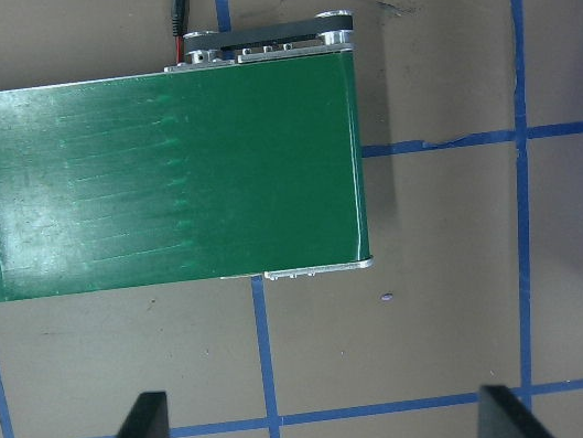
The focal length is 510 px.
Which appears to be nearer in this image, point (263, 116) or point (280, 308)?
point (263, 116)

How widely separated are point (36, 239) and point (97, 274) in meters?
0.050

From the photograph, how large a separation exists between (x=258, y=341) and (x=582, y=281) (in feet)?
0.978

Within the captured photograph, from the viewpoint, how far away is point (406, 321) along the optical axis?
465 mm

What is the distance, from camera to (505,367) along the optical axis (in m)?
0.478

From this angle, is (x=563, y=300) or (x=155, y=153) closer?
(x=155, y=153)

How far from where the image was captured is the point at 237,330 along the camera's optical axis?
18.15 inches

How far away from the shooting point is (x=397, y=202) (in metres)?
0.443

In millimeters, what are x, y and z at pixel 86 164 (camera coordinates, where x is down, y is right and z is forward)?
(-39, -147, 363)

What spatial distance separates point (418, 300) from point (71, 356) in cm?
31.7

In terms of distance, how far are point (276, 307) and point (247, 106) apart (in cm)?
18.8

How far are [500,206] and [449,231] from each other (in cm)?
4.9

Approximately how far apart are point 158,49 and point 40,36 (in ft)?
0.311

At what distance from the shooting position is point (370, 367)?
0.473m

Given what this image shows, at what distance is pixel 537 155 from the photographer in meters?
0.439

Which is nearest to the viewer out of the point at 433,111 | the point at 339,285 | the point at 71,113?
the point at 71,113

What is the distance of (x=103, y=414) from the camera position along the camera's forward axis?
472 mm

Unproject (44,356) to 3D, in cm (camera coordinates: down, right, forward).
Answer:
(12.4, -22.3, 45.9)

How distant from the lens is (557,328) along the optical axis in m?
0.472

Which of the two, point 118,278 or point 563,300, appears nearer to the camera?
point 118,278

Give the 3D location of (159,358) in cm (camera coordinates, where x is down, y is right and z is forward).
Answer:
(12.6, -12.0, 46.3)

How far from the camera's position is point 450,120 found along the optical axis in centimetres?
43.1

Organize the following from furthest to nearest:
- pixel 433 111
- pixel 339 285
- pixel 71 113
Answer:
pixel 339 285 > pixel 433 111 > pixel 71 113
